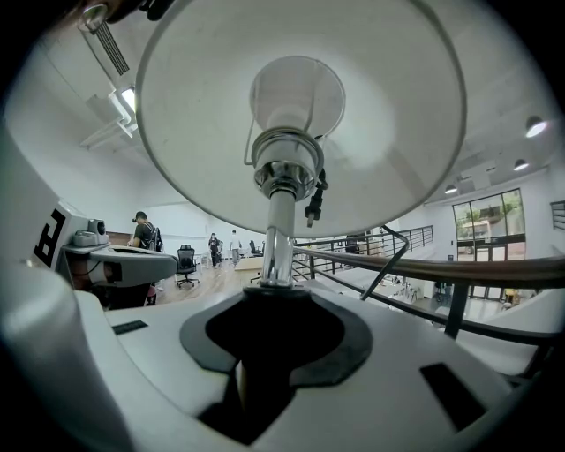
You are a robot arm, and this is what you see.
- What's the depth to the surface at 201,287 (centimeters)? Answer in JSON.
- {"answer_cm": 304.4}
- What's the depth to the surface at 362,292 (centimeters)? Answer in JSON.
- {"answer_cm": 72.2}
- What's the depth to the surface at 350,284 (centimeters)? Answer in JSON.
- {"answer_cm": 84.9}
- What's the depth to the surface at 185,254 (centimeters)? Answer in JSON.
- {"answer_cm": 338.7}
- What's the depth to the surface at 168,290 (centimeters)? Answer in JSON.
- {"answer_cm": 258.9}
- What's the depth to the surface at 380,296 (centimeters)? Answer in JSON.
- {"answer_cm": 59.1}
